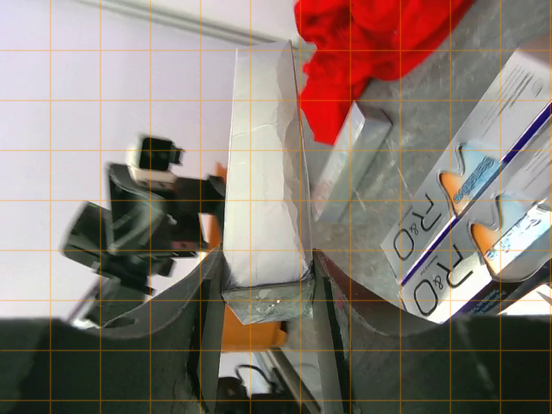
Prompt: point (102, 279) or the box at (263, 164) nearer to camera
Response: box at (263, 164)

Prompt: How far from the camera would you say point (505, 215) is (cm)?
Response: 20.3

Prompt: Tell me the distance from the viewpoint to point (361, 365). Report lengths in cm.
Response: 6.1

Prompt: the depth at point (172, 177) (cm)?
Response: 41.4

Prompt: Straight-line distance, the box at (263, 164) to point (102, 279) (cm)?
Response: 39.4

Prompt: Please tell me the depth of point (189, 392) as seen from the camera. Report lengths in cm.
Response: 7.2

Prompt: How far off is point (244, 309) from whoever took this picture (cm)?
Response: 14.3

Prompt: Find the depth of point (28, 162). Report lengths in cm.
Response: 73.9

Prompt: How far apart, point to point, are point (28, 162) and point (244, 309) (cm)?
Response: 81.3

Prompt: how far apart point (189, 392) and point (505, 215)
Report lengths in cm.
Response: 20.9

